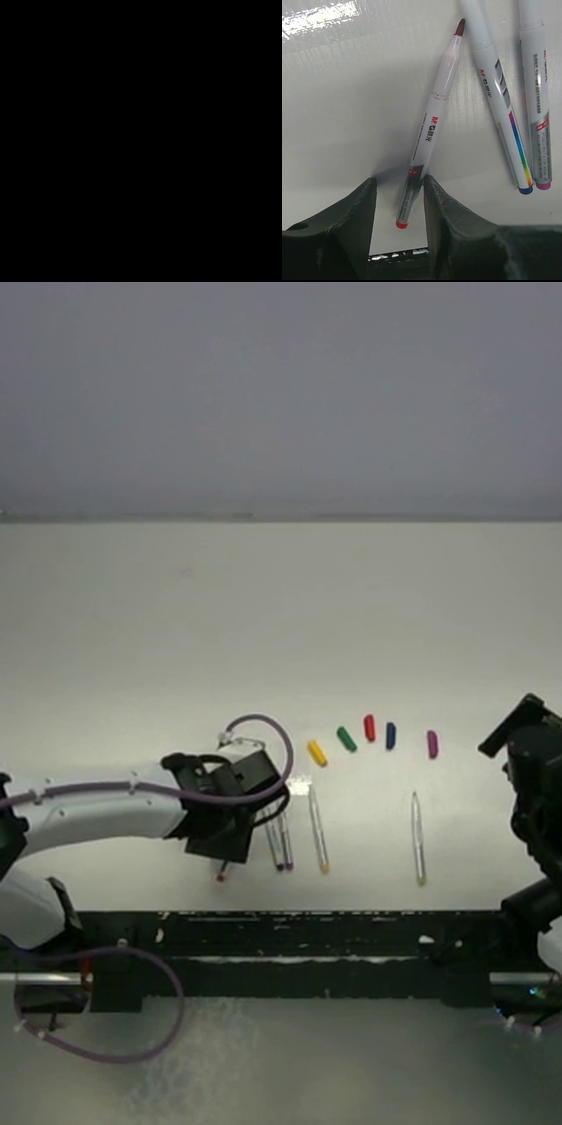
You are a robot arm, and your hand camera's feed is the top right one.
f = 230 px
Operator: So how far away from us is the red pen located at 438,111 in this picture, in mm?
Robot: Looks like 123 mm.
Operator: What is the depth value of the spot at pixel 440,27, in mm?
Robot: Roughly 104 mm from the viewpoint.
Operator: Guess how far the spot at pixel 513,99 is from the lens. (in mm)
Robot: Somewhere near 124 mm.
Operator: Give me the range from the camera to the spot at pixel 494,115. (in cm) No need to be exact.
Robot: The depth is 12 cm.
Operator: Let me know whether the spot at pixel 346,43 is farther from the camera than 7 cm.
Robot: yes
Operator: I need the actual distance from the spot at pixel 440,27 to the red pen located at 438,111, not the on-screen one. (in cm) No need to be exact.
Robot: 4 cm or so.
